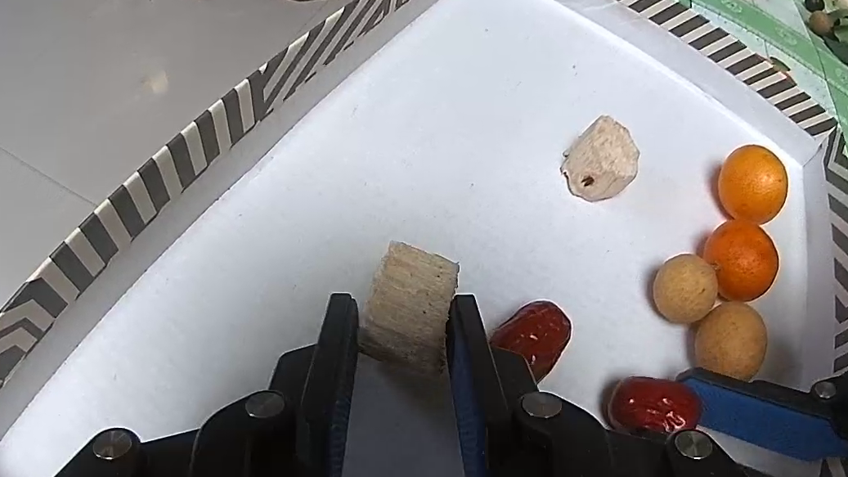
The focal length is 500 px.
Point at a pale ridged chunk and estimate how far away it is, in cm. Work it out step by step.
Location: (410, 303)
Edge pixels: (397, 368), (418, 248)
Apparent size = √((418 - 397)² + (368 - 248)²) = 122 px
Real size ≈ 3.0 cm
Depth = focal length × real size / apparent size = 500 × 3.0 / 122 = 12.3 cm
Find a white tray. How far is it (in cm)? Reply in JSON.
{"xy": [257, 281], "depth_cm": 13.8}
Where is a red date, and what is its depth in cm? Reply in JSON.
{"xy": [535, 331], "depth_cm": 12.8}
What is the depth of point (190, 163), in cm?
12.6
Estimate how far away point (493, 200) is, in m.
0.169
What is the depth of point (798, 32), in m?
0.326
